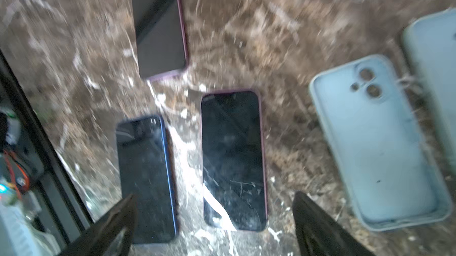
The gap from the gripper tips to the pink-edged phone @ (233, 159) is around 10.3 centimeters.
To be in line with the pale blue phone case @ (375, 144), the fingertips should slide 16.4 centimeters right.
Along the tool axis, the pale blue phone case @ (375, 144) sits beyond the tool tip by 7.4 centimeters.
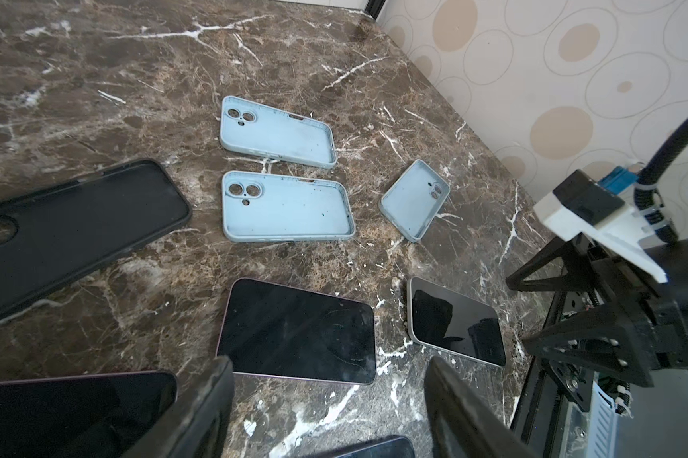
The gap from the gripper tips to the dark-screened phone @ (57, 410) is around 18.7 centimeters.
